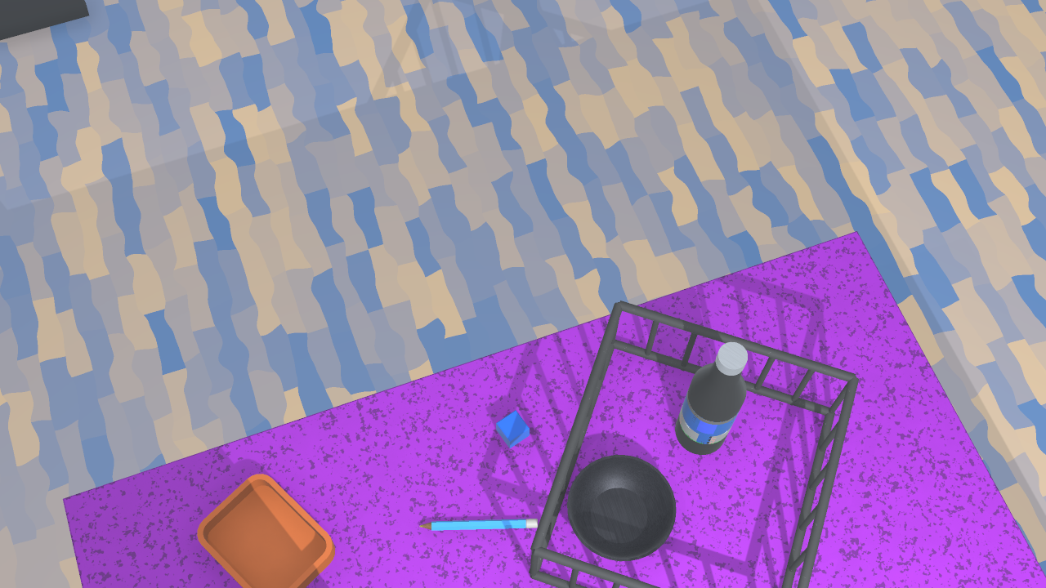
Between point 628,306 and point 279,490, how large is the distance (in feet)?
1.455

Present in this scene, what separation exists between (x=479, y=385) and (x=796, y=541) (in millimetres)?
405

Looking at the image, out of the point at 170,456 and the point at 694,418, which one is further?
the point at 170,456

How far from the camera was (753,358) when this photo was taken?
150.7cm

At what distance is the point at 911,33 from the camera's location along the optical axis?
260.0 cm

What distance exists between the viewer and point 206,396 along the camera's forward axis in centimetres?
223.9

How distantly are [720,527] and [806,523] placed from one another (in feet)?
0.320

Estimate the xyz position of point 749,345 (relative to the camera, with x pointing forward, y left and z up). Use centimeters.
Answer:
(138.2, -25.1, -5.7)

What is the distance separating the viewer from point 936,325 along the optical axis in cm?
231.7

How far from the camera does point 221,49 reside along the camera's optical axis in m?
2.560

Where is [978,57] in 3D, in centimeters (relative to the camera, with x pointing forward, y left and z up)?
(257.6, -93.9, 48.8)

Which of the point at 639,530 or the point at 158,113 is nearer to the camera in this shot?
the point at 639,530

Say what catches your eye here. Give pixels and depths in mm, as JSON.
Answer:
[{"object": "tray", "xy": [265, 537], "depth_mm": 1403}, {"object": "pencil", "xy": [481, 524], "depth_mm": 1406}]

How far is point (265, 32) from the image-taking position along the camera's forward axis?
258.0 cm

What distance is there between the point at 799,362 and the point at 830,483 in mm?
140

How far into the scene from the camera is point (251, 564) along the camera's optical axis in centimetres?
139.0

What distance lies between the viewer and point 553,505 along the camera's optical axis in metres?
1.303

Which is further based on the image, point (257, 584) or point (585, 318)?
point (585, 318)
